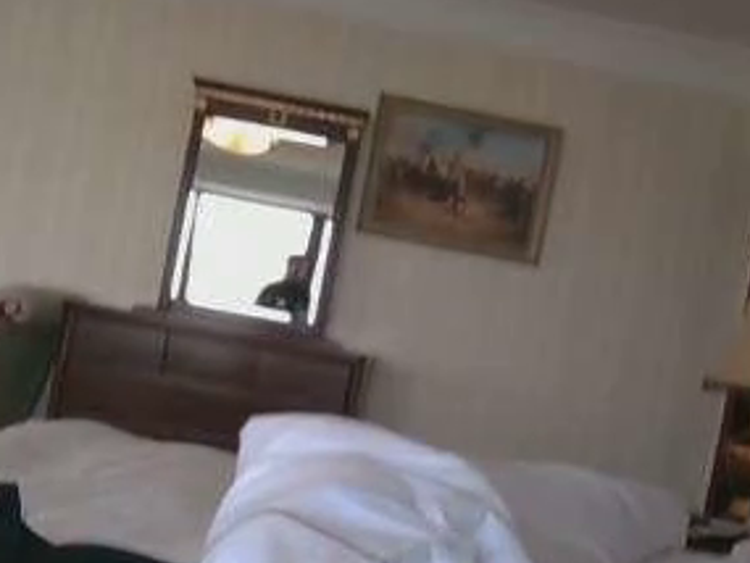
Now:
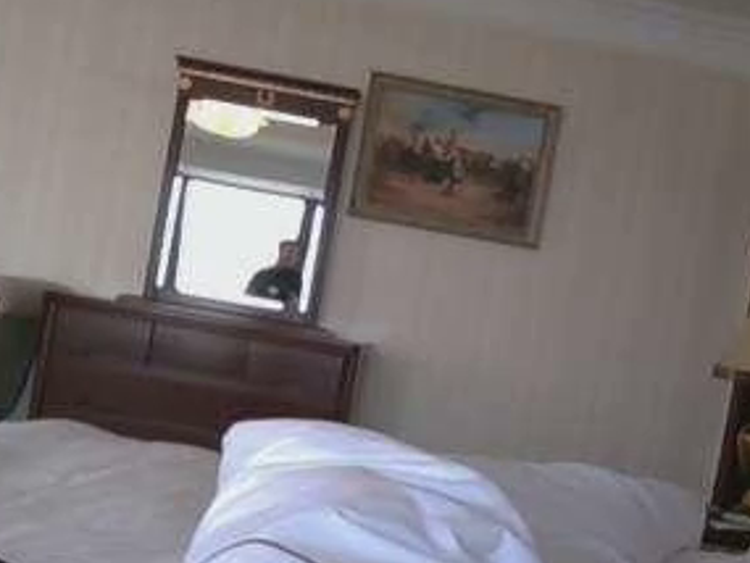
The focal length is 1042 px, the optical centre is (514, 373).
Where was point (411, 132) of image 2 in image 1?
[418, 152]
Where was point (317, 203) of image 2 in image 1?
[325, 219]
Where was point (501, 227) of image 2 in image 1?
[503, 244]
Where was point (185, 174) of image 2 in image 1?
[199, 189]
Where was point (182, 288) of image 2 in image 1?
[194, 300]
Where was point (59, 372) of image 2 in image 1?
[76, 378]
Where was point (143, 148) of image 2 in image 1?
[159, 165]
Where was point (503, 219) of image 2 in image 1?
[506, 237]
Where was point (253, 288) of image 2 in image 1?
[263, 300]
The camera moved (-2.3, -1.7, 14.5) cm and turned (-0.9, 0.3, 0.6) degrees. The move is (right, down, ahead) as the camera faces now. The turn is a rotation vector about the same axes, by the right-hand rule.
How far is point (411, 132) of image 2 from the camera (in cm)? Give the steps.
In image 1: (418, 152)
Lens distortion: small
With the camera's turn undone = (418, 152) rotated by (0.9, -0.3, -0.6) degrees = (410, 136)
Shift in y = 136 - 132 = 4 px, too small to triangulate
Depth ≈ 423.7 cm
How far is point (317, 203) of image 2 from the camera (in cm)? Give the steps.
In image 1: (325, 219)
Lens distortion: small
With the camera's turn undone = (325, 219) rotated by (0.9, -0.3, -0.6) degrees = (317, 204)
Shift in y = 204 - 203 = 1 px, too small to triangulate
Depth ≈ 419.5 cm
